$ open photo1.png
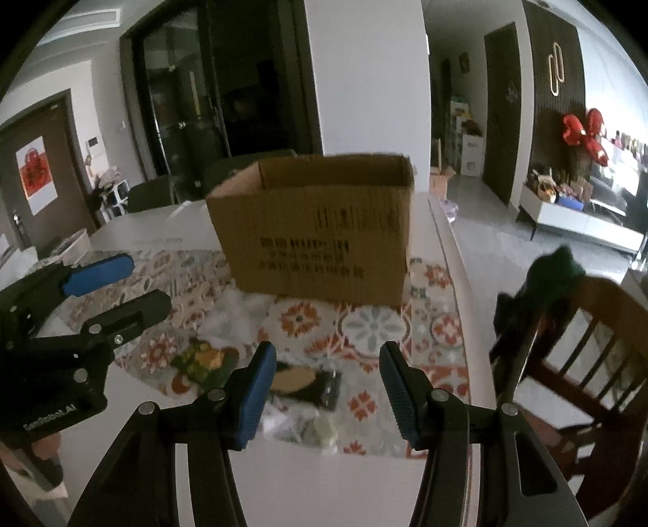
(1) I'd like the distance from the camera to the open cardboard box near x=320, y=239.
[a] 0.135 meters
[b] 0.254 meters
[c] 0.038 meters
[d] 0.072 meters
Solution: [b] 0.254 meters
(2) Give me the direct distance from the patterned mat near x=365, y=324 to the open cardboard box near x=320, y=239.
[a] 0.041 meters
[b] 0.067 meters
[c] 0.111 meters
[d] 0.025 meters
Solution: [c] 0.111 meters
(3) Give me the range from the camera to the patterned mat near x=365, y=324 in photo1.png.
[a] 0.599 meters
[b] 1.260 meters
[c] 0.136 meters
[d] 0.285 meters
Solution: [d] 0.285 meters
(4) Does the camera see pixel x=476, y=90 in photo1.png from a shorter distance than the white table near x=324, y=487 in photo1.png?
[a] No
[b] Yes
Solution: [a] No
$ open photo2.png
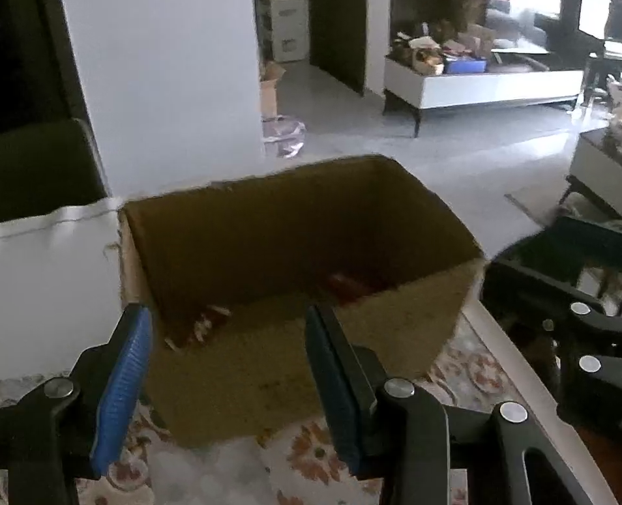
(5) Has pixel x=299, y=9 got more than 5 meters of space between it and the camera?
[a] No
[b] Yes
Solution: [a] No
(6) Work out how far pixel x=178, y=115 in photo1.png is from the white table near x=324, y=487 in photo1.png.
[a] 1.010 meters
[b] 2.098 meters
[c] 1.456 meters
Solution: [b] 2.098 meters
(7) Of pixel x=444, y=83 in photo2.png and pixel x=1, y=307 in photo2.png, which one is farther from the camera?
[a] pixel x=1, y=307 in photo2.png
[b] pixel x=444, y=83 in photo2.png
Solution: [b] pixel x=444, y=83 in photo2.png
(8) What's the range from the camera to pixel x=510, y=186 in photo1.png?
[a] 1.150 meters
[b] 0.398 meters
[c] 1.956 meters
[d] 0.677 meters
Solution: [c] 1.956 meters
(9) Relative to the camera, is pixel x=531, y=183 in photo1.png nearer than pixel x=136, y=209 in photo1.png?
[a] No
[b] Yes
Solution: [a] No
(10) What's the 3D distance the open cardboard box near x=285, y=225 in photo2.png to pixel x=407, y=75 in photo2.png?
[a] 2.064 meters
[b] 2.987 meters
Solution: [a] 2.064 meters
